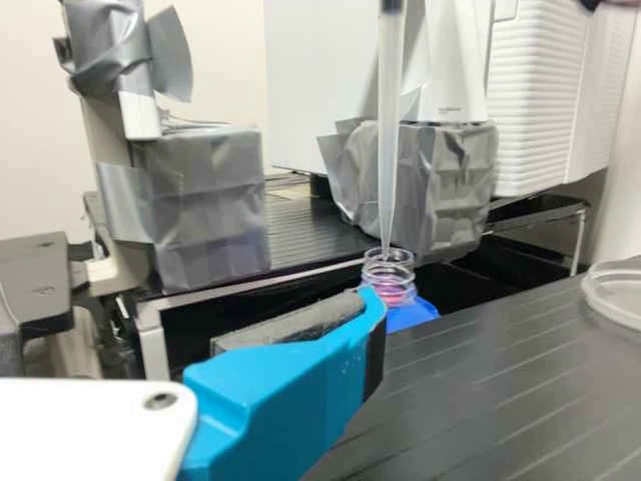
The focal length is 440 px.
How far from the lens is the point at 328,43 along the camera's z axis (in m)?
0.55

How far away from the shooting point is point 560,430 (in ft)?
0.61

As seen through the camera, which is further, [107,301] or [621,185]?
[621,185]

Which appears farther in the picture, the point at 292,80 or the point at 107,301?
the point at 292,80

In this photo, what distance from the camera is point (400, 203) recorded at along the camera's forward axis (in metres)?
0.41

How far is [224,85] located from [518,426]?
0.99 m

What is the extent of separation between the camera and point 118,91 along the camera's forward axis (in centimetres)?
26.8

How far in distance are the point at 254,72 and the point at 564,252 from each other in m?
0.77

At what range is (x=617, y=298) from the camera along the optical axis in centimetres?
30.6

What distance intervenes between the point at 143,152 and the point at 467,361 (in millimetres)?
238

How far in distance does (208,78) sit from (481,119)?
78.2 cm

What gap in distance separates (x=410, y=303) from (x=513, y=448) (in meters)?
0.13

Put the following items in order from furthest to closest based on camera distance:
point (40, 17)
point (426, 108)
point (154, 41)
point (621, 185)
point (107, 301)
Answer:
point (40, 17), point (621, 185), point (426, 108), point (107, 301), point (154, 41)

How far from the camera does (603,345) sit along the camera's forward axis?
25.3cm

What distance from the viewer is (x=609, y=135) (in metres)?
0.61

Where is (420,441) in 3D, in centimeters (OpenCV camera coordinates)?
(4.1, 8.3, 18.2)

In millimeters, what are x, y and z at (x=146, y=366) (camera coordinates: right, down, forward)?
(-131, 95, 332)

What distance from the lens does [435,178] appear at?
14.93 inches

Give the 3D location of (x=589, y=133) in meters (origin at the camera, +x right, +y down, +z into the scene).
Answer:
(0.328, -0.131, 0.540)

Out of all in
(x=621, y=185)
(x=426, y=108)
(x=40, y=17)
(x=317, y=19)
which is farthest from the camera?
(x=40, y=17)

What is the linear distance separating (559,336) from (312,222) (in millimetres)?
306

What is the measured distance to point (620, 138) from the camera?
2.092ft

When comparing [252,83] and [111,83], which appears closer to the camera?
[111,83]
